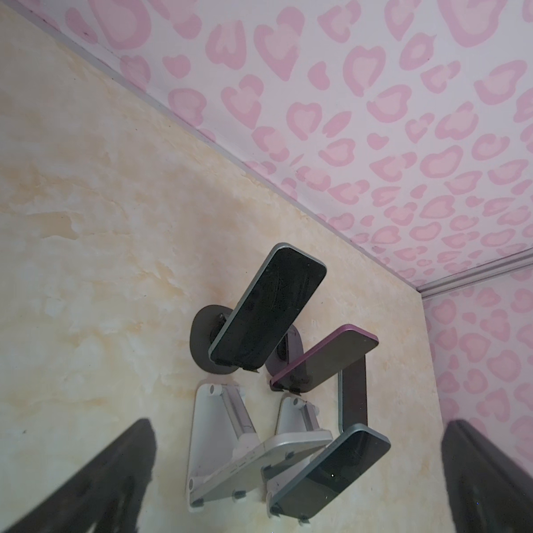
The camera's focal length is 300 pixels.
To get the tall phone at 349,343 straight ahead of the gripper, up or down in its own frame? down
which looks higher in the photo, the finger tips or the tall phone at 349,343 the tall phone at 349,343
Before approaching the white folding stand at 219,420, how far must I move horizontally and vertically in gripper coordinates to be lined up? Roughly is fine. left by 9 cm, down by 22 cm
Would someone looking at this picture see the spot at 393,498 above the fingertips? no
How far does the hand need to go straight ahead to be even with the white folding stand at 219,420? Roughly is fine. 18 cm
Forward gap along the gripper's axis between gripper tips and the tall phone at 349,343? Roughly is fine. 23 cm
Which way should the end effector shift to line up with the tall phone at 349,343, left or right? right
